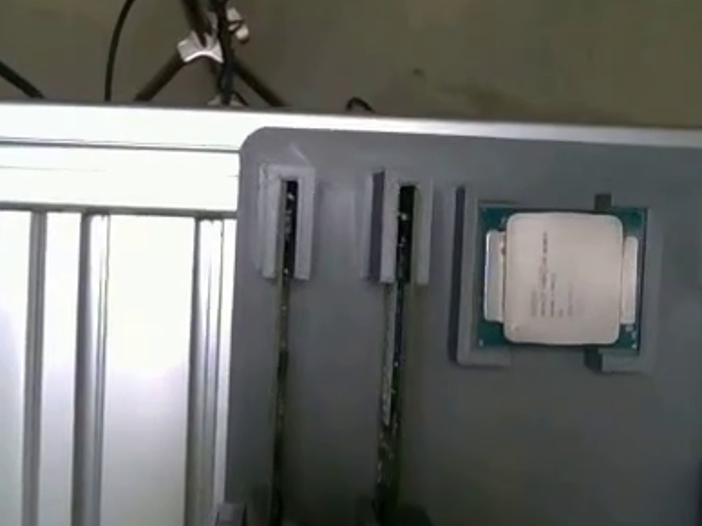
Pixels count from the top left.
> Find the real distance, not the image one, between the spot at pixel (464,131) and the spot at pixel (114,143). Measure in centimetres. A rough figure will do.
12 cm
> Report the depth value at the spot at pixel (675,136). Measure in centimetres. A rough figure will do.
26 cm
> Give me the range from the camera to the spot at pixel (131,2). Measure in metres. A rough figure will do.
1.04 m
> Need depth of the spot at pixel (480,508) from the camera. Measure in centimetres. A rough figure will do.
25 cm
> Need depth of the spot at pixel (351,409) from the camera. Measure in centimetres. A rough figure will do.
24 cm
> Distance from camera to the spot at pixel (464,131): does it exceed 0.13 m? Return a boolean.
true
